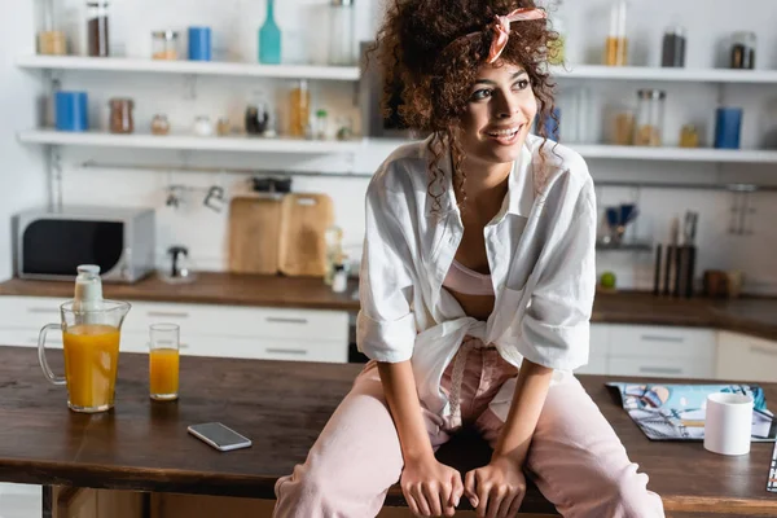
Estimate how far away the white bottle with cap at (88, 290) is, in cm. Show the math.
Endpoints: (90, 264), (87, 322)
Physical size ≈ 11.3 cm
Apparent size = sqrt((90 - 87)^2 + (322 - 264)^2) = 58 px
Focal length ≈ 980 px
Depth = focal length * physical size / apparent size = 980 * 11.3 / 58 = 190.9 cm
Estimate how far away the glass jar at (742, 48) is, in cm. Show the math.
Endpoints: (742, 31), (742, 69)
Physical size ≈ 14.7 cm
Apparent size = 69 - 31 = 38 px
Depth = focal length * physical size / apparent size = 980 * 14.7 / 38 = 379.1 cm
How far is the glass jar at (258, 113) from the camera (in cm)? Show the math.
Endpoints: (257, 90), (256, 135)
Physical size ≈ 18.0 cm
Apparent size = sqrt((257 - 256)^2 + (135 - 90)^2) = 45 px
Depth = focal length * physical size / apparent size = 980 * 18.0 / 45 = 392.0 cm
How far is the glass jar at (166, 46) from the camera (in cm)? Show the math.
Endpoints: (164, 30), (164, 59)
Physical size ≈ 11.8 cm
Apparent size = 59 - 30 = 29 px
Depth = focal length * physical size / apparent size = 980 * 11.8 / 29 = 398.8 cm
